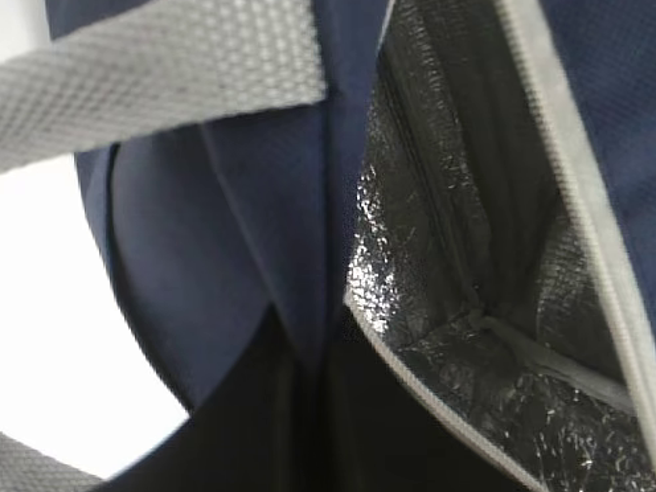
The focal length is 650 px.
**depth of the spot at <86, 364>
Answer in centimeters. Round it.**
That's 29 cm.

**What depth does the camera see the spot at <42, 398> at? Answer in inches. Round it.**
I'd say 11 in.

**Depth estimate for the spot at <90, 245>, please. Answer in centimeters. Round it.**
Estimated at 28 cm.

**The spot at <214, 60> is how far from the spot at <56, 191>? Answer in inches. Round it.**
roughly 9 in

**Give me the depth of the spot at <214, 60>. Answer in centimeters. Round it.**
It's 8 cm away.

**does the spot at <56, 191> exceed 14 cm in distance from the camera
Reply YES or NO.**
YES.

